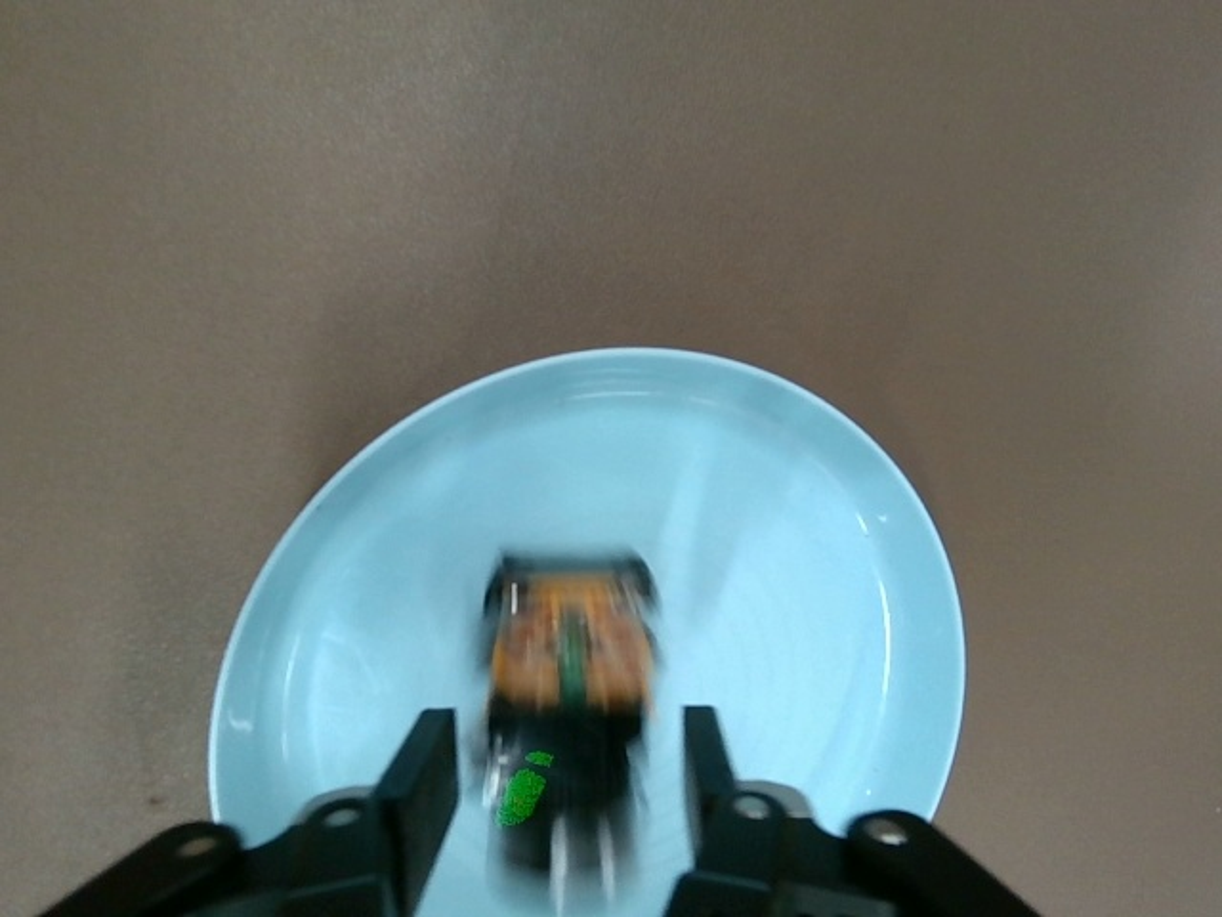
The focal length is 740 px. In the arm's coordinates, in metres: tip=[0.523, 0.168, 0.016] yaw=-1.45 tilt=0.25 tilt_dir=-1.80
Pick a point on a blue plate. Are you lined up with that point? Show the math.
Blue plate: at (808, 621)
Spot straight below the gripper: (570, 746)
Gap right in the image ≈ 0.069 m
Gap up in the image ≈ 0.013 m
Image right, in the arm's axes = (cos(yaw), sin(yaw)) = (cos(-1.45), sin(-1.45)) = (0.121, -0.993)
Image up, in the arm's axes = (-sin(yaw), cos(yaw)) = (0.993, 0.121)
Move = gap right × image right + gap up × image up = 0.069 × (0.121, -0.993) + 0.013 × (0.993, 0.121) = (0.021, -0.067) m
Goal = tip + move = (0.523, 0.168) + (0.021, -0.067) = (0.544, 0.101) m
Length of the move = √(0.021² + (-0.067)²) = 0.070 m
Lined up (within 0.02 m)? 0.070 ≥ 0.02, so no
